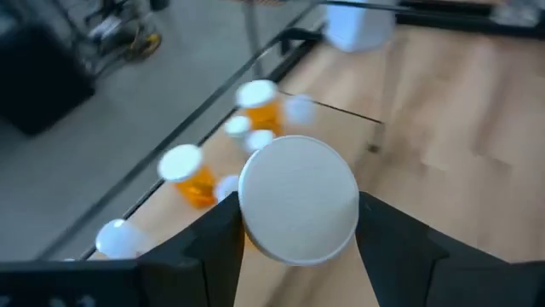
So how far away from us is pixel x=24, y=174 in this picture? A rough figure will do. 70 inches
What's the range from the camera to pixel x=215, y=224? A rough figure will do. 3 inches
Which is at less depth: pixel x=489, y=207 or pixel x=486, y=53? pixel x=489, y=207
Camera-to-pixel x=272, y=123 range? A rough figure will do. 14 inches
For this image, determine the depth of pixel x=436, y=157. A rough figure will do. 14 inches
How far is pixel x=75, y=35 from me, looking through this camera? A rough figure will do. 90 inches
